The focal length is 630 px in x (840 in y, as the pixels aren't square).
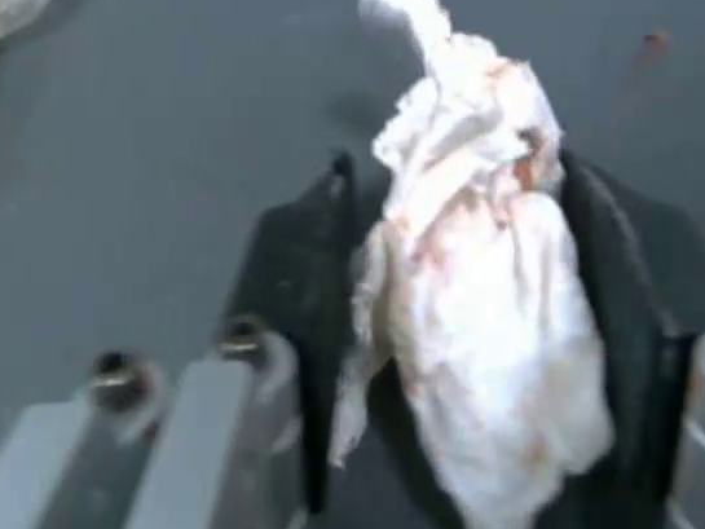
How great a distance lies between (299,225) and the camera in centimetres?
10.3

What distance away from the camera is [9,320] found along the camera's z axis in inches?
4.60

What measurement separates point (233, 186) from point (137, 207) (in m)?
0.02

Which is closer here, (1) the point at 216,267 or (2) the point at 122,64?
(1) the point at 216,267

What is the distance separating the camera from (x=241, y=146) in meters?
0.13

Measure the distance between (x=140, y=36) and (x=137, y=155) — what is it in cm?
3.1

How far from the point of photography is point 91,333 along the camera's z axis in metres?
0.12

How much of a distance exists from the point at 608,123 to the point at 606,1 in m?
0.03

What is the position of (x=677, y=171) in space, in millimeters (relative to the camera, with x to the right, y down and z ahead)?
(65, -14, 120)

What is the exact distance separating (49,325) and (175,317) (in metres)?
0.02

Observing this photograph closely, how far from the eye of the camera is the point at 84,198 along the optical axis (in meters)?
0.13

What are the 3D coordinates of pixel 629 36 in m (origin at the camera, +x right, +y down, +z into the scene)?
(0.065, -0.040, 0.140)

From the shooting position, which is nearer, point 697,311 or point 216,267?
point 697,311

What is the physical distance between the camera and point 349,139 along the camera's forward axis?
0.13m

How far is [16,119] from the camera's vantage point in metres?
0.14

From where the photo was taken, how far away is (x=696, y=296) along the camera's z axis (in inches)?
3.29

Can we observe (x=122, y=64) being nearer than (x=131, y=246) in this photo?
No

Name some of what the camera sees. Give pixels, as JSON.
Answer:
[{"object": "stained paper wad", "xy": [476, 287]}]
